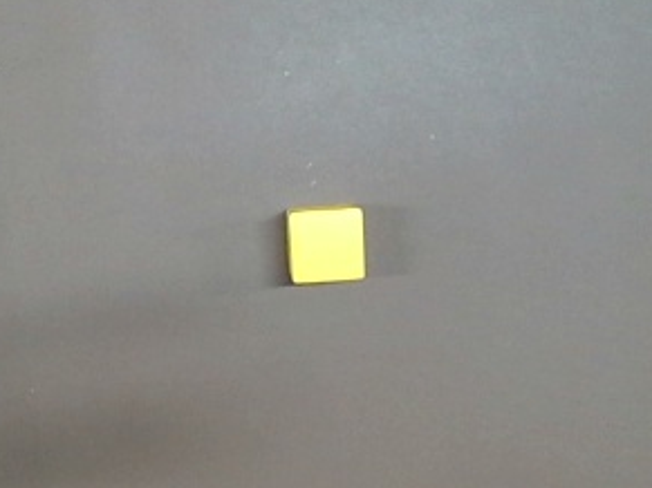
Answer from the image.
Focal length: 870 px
Based on this photo, what's the distance between the surface at (500, 462) and the block at (328, 245)? [millimeters] Just the number.
226
What's the camera's distance to the block at (328, 245)? [millimeters] Just the number.
614
Depth reading at the surface at (258, 276)? [millimeters] Just the number.
656
